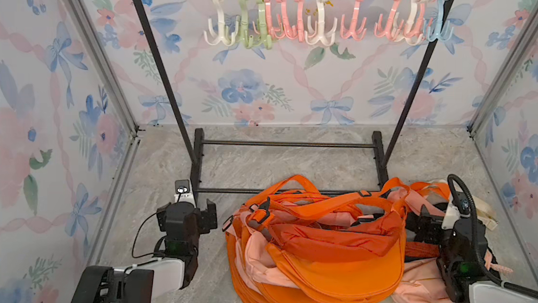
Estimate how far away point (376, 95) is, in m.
1.181
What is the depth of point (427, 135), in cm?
122.3
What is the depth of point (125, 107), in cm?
118.9
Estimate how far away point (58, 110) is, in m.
0.870
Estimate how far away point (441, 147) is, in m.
1.184
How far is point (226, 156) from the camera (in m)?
1.160
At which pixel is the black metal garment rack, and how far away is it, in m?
(220, 162), 1.139 m
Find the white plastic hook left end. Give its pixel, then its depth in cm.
(225, 34), 73.5 cm
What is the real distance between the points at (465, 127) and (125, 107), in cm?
117.3
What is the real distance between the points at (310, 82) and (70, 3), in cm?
68.0
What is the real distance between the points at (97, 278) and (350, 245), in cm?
45.0
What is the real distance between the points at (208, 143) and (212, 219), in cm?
38.0
